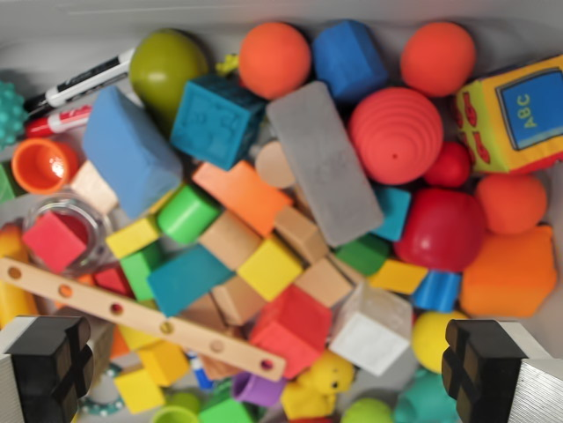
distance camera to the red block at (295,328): 41 cm
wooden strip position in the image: (132,315)
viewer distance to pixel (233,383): 46 cm
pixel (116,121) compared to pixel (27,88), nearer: pixel (116,121)
